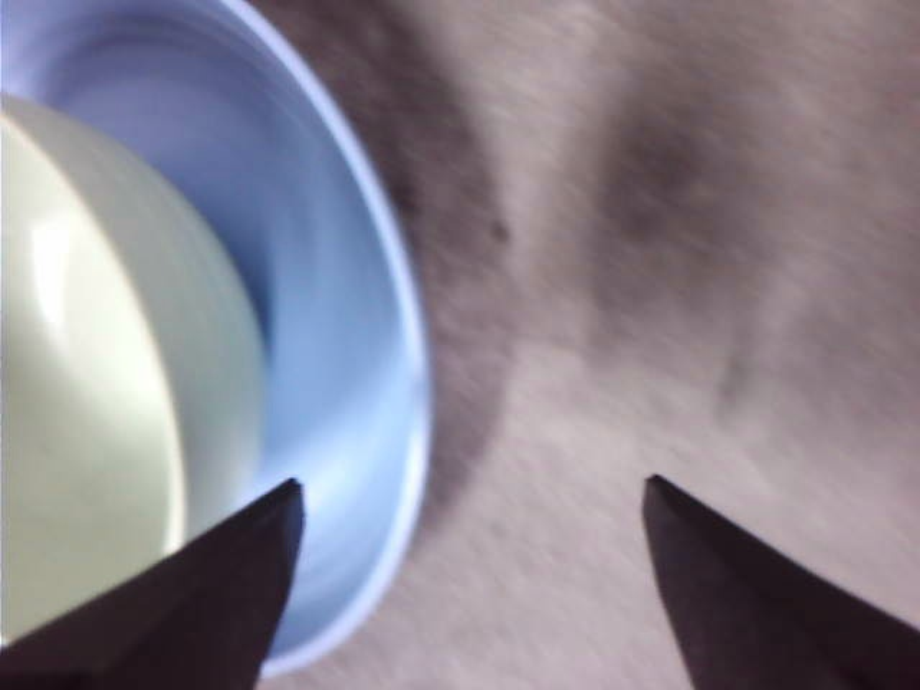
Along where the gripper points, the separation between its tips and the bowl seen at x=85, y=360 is 3.4 in.
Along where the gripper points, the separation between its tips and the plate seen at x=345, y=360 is 2.2 in.
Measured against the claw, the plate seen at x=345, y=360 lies left.
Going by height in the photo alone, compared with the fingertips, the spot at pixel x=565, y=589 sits lower.
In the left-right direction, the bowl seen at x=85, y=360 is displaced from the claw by 4.9 in to the left.
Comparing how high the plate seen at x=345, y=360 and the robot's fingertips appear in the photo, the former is higher.
